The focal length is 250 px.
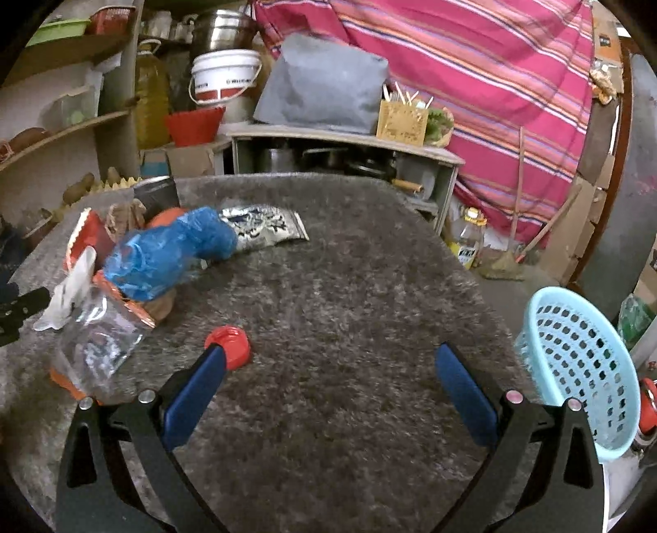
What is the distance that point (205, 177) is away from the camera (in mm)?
420

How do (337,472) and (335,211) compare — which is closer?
(337,472)

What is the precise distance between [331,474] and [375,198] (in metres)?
0.38

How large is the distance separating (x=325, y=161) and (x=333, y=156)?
0.138 feet

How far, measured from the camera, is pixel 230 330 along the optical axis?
6.38 inches

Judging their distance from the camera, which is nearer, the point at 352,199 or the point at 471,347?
the point at 471,347

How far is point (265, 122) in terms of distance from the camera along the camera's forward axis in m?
0.86

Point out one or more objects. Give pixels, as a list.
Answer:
- red cap [228, 347]
- blue basket [575, 369]

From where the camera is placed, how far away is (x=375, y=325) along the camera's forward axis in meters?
0.19

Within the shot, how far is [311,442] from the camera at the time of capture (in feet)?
0.39

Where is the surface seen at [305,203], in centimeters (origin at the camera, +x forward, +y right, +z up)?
(36.7, -3.6, 9.8)

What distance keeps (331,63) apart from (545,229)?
1446mm

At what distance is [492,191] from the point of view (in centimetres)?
107.5

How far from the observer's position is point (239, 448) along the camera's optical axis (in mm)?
109

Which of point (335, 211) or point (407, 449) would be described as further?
point (335, 211)

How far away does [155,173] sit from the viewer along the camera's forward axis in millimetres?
676

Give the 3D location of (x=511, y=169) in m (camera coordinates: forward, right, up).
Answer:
(0.989, 0.942, 0.516)

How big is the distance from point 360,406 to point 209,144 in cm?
81.8
